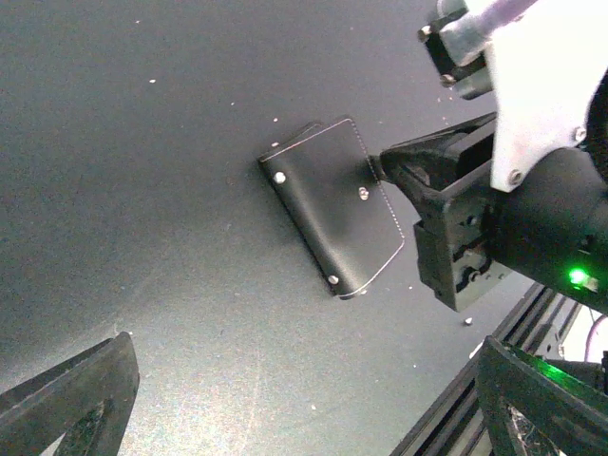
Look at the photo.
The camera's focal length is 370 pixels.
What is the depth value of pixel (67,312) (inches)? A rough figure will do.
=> About 6 in.
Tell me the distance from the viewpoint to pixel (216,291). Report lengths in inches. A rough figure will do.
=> Its depth is about 8 in.
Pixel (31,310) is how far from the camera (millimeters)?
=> 142 mm.
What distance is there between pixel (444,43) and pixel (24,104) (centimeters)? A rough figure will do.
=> 17 cm
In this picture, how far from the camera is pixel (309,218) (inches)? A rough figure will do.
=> Somewhere near 9 in.
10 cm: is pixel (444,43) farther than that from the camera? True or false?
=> True
